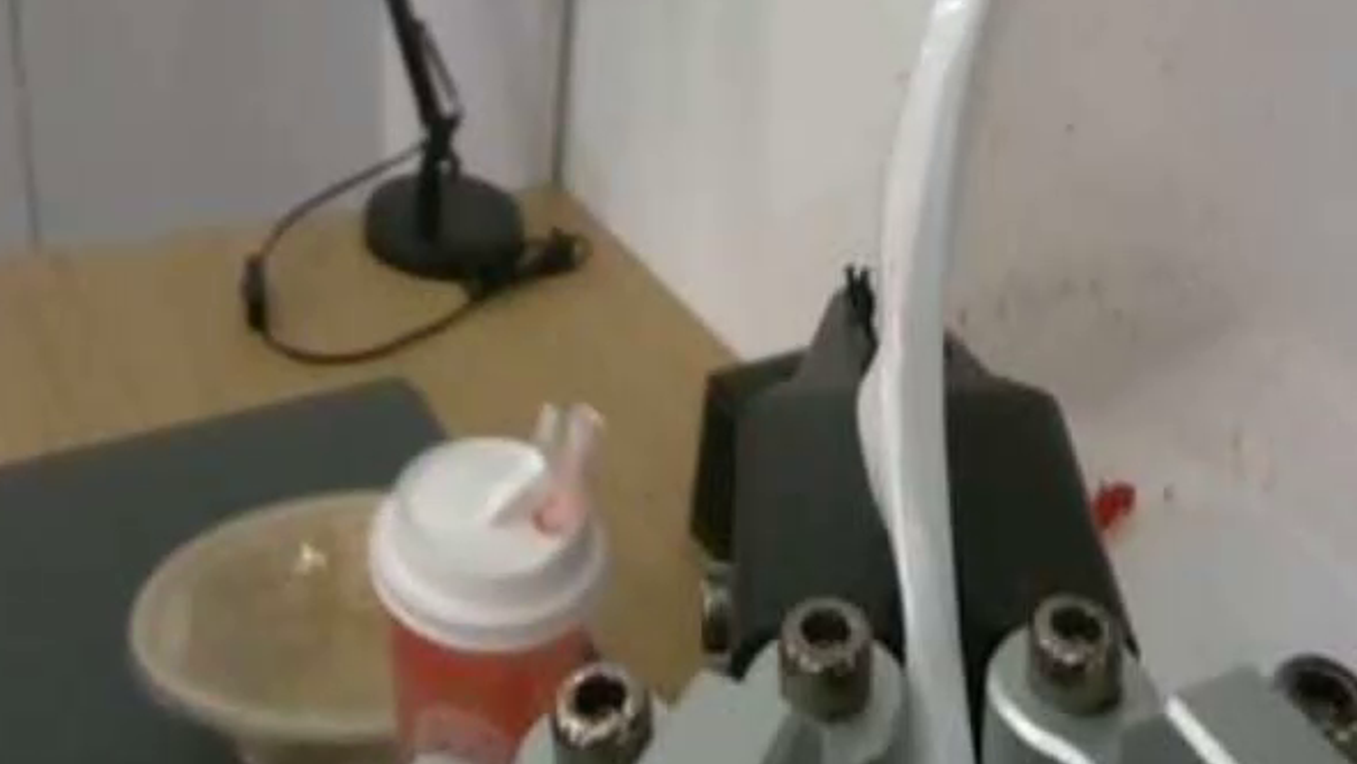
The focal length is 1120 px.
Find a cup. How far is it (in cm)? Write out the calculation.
Location: (491, 551)
Edges: (388, 624), (603, 586)
Apparent span = sqrt((603 - 388)**2 + (624 - 586)**2) = 218 px
Physical span ~ 8.0 cm
Depth = focal length * physical span / apparent span = 1120 * 8.0 / 218 = 41.1 cm
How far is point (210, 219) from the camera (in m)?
1.386
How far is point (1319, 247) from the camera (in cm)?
19.6
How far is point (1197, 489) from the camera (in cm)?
19.7
